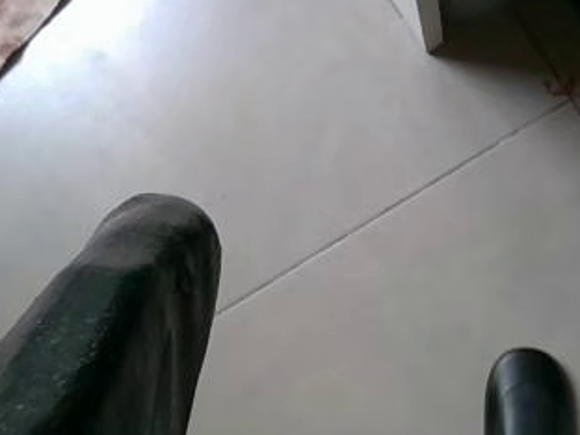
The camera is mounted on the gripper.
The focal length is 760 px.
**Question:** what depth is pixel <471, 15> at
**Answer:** approx. 0.645 m

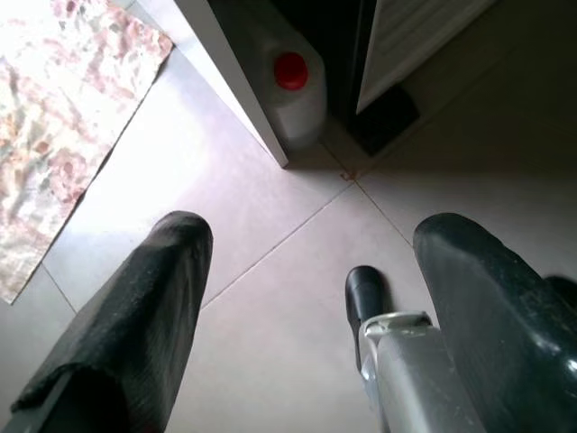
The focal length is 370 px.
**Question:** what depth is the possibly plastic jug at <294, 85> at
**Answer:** approx. 0.439 m

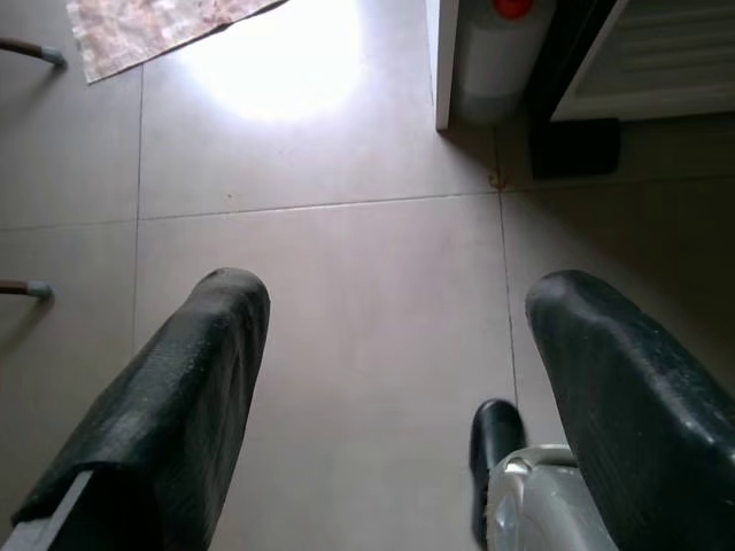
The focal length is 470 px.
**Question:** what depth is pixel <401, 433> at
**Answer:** approx. 0.657 m

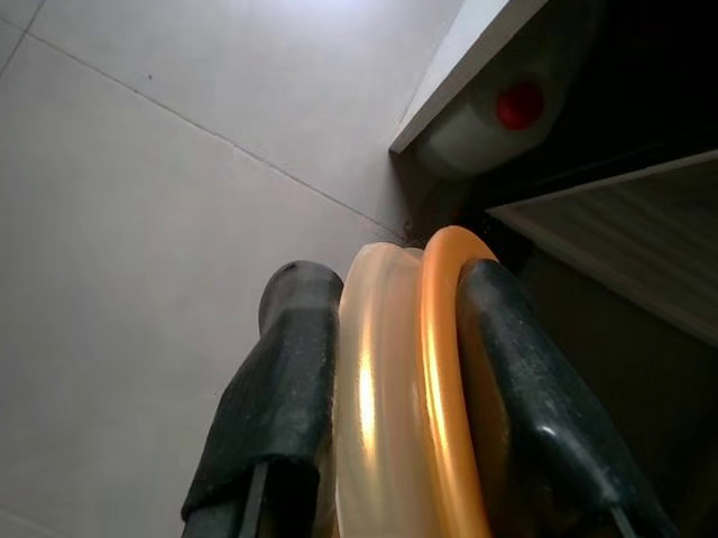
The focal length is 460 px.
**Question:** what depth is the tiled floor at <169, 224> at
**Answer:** approx. 0.625 m

